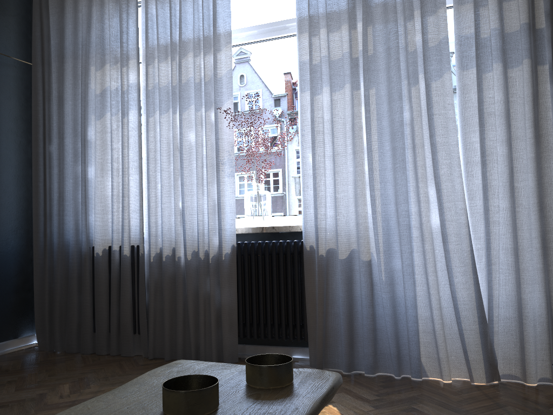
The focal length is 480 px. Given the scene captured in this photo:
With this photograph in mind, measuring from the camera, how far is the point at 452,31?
9.67 ft

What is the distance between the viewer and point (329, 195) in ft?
9.11

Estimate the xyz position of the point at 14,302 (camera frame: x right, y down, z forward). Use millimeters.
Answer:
(-1938, 649, 3547)

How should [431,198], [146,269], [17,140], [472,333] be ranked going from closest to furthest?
[472,333] → [431,198] → [146,269] → [17,140]

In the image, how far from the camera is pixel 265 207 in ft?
10.2

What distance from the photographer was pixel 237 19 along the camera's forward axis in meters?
3.44

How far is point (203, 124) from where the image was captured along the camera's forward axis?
3056 millimetres

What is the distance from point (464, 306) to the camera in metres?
2.43

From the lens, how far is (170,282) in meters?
3.09

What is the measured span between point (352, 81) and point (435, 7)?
569 millimetres

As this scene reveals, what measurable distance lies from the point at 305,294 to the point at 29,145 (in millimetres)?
2506

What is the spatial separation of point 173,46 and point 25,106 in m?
1.43

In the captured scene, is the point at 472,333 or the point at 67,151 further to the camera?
the point at 67,151

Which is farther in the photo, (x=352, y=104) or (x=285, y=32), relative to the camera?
(x=285, y=32)

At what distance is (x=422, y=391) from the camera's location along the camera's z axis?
2.31 m

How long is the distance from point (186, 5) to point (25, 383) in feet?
8.16

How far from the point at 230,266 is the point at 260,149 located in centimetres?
88

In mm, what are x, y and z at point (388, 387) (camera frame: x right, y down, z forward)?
(560, 859, 2393)

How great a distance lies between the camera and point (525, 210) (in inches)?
94.4

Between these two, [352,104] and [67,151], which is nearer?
[352,104]

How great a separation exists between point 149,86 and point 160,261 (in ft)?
3.80

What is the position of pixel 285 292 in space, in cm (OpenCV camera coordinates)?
(5, 47, 290)

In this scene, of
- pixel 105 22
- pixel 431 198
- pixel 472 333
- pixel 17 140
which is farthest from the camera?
pixel 17 140
